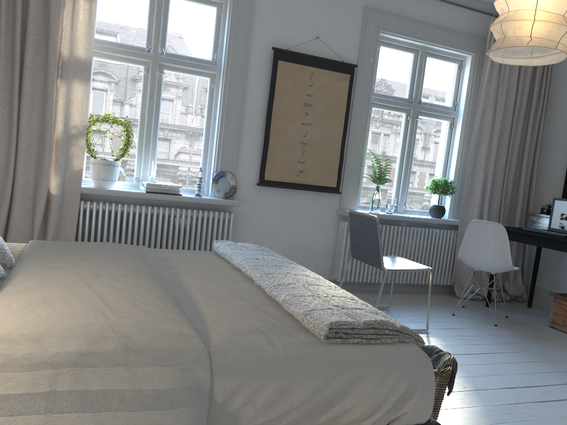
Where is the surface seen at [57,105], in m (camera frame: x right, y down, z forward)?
(-1.55, -0.80, 3.36)

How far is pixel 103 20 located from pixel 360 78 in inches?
84.2

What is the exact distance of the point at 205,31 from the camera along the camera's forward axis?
13.0 feet

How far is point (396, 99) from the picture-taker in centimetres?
463

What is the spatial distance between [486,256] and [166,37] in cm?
307

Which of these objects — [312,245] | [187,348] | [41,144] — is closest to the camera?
[187,348]

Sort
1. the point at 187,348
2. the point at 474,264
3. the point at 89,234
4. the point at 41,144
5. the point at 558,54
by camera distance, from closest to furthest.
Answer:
1. the point at 187,348
2. the point at 558,54
3. the point at 41,144
4. the point at 89,234
5. the point at 474,264

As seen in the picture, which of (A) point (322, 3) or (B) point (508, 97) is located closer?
(A) point (322, 3)

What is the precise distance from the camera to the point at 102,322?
129 cm

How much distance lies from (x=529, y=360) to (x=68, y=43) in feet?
12.0

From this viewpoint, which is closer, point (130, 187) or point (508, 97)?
point (130, 187)

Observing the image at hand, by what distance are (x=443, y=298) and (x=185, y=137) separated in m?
2.82

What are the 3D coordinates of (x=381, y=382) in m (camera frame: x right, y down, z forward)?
(0.27, 0.45, 1.38)

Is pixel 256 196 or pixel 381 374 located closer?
pixel 381 374

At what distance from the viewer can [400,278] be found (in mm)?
4623

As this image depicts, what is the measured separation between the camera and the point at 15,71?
3.19 metres

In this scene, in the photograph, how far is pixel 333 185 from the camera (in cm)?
435

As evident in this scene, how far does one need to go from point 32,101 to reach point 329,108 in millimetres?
2293

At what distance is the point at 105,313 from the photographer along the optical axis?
1.34 metres

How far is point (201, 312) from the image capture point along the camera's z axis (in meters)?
1.56

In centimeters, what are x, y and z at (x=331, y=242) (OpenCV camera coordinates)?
(44, 19, 447)

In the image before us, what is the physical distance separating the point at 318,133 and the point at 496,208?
76.7 inches

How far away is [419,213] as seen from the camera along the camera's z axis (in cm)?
487
